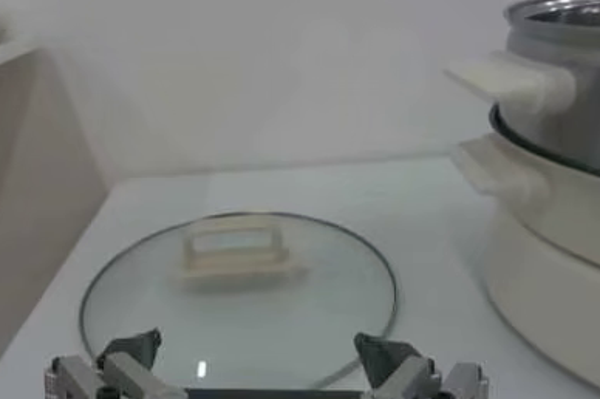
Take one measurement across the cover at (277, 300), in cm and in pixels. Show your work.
Real size ≈ 27.9 cm
Endpoints: (82, 300), (395, 300)
Size in the image = 395 - 82 = 313 px
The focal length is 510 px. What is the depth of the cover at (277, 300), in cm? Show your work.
Distance = focal length · real size / size in the image = 510 · 27.9 / 313 = 45.5 cm
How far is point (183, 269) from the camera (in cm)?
44.2
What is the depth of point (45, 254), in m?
0.808
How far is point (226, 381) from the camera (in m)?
0.369
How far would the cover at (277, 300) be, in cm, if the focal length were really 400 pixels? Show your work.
Distance = focal length · real size / size in the image = 400 · 27.9 / 313 = 35.7 cm
